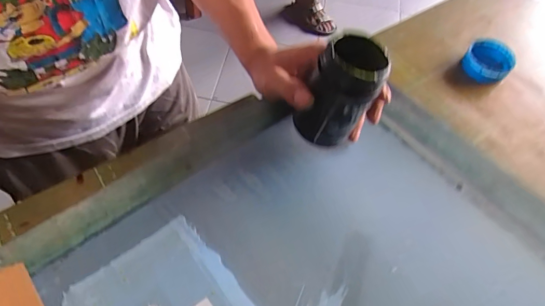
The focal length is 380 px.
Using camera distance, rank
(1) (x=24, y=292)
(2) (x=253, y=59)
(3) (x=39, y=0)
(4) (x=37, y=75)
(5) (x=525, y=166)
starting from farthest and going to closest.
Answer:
(5) (x=525, y=166) > (2) (x=253, y=59) > (4) (x=37, y=75) > (1) (x=24, y=292) > (3) (x=39, y=0)

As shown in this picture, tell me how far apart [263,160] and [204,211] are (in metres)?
0.08

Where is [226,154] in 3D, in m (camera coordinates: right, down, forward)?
(-0.047, 0.001, 0.388)

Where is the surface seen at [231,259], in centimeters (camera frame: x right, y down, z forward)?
(-3.5, 9.1, 32.7)

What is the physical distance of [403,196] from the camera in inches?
14.45

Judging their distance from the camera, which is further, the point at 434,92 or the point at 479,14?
the point at 479,14

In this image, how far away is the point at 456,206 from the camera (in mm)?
364

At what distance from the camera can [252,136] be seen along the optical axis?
0.40 meters

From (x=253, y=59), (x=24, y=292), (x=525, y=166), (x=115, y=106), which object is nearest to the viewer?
(x=24, y=292)

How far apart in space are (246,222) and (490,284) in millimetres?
211

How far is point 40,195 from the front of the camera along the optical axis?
382mm

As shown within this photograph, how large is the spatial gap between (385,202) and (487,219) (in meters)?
0.10

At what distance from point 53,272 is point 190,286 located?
11.5cm

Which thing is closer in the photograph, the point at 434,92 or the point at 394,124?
the point at 394,124

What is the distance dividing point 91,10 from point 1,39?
0.07 metres

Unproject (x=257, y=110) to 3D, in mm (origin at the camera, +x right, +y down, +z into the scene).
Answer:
(-17, -48, 431)

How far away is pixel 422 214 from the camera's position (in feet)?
1.17

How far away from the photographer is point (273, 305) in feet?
1.01

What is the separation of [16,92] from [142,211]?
166 mm

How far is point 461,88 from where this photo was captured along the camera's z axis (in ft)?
1.66

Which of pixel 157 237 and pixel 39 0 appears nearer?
pixel 39 0

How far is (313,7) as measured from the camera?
1.81 meters

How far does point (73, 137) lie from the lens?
53.1 centimetres
